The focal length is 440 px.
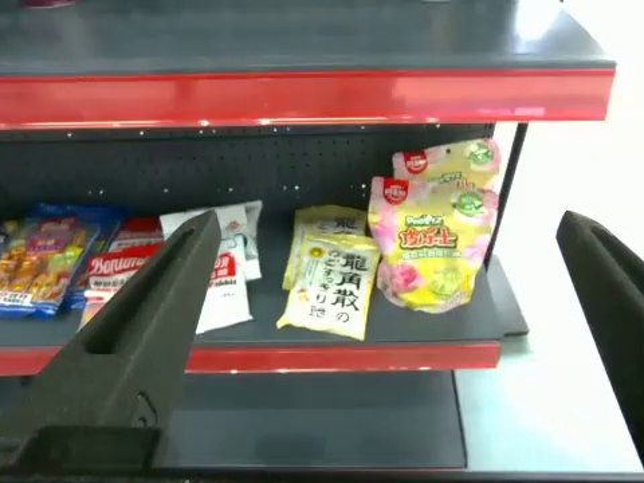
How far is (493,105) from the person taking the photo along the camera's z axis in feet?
1.125

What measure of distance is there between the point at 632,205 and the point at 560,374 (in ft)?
2.641

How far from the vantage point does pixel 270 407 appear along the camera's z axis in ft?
3.340

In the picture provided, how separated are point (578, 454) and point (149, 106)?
3.815 feet

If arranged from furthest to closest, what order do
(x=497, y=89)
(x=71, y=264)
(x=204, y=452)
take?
(x=204, y=452)
(x=71, y=264)
(x=497, y=89)

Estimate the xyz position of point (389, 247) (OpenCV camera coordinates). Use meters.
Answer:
(0.099, 0.009, 0.631)

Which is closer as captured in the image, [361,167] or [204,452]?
[361,167]

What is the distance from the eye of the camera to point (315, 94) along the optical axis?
347 millimetres

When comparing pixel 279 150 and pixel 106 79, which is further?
pixel 279 150

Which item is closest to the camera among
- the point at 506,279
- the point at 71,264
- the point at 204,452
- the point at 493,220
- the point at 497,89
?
the point at 497,89

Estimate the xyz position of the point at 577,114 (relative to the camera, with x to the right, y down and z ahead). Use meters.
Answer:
(0.207, -0.103, 0.341)

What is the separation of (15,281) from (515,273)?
1.264m

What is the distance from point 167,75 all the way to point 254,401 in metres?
0.841

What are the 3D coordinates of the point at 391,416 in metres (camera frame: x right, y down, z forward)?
(0.157, 0.394, 0.978)

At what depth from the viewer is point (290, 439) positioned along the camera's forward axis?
96.9 centimetres

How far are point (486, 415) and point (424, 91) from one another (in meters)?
0.984

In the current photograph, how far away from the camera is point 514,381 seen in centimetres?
112.9

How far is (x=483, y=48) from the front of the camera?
13.99 inches

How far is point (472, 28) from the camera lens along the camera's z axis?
39.3cm

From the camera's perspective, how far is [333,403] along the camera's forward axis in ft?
3.307

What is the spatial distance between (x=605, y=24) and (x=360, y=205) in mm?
2462

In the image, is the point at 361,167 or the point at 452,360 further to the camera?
the point at 361,167

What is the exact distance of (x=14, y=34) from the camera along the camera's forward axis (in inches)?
17.22
